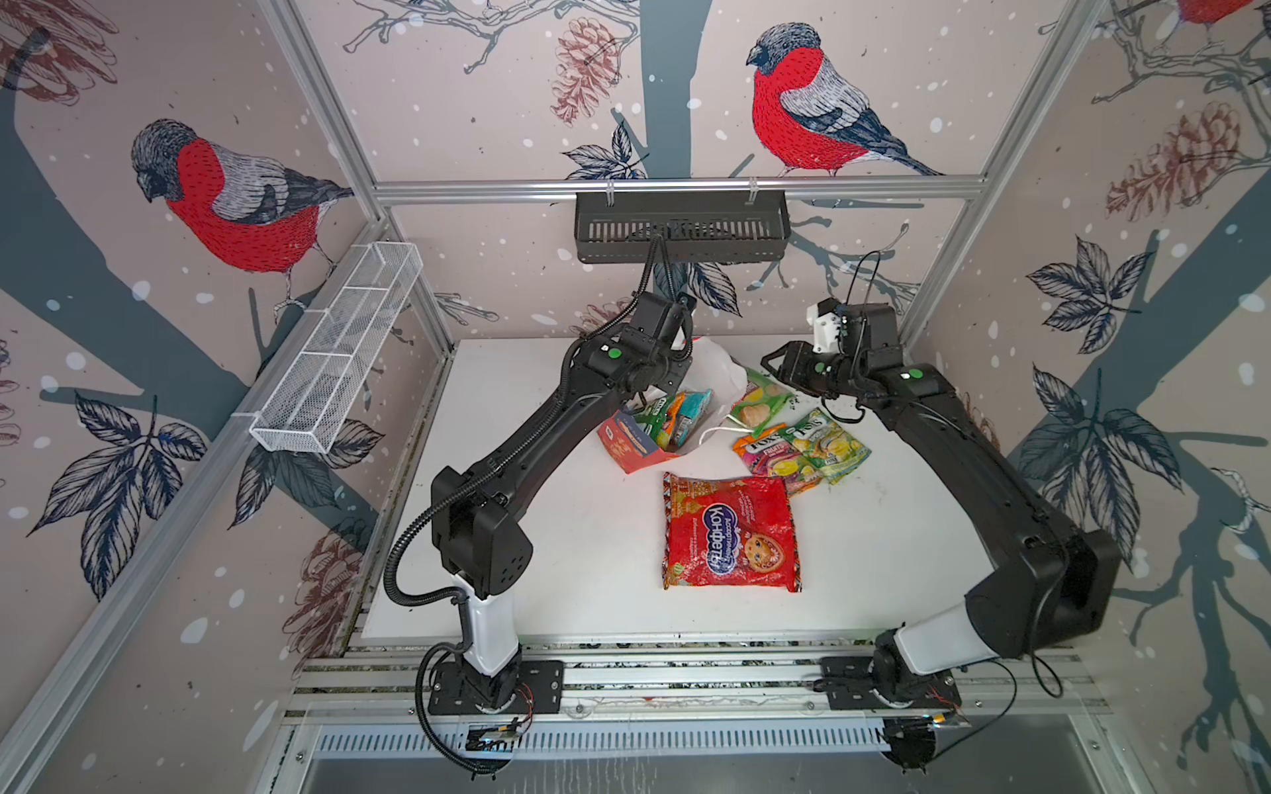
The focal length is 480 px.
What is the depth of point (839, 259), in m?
1.105
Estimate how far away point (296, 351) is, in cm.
72.2
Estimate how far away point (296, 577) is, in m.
0.779
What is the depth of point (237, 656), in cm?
73.1
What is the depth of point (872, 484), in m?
0.978
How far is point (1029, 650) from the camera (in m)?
0.442
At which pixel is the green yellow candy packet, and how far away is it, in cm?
(824, 440), 99.0 cm
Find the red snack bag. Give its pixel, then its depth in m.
(734, 530), 0.853 m
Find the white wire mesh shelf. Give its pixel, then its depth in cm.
(305, 407), 71.8 cm
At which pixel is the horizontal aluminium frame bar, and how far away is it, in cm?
(382, 190), 94.3 cm
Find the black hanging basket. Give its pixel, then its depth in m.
(688, 224), 1.078 m
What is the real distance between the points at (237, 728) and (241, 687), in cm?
9.5
